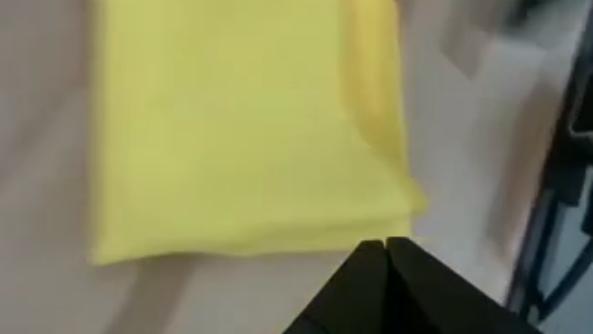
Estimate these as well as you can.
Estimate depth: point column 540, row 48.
approximately 11.6 in
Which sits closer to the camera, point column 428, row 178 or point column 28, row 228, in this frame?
point column 28, row 228
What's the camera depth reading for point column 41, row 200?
approximately 6.8 in
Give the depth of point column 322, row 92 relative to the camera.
approximately 8.7 in
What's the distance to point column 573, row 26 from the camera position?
approximately 12.3 in
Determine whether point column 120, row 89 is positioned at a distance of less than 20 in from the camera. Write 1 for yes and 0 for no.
1
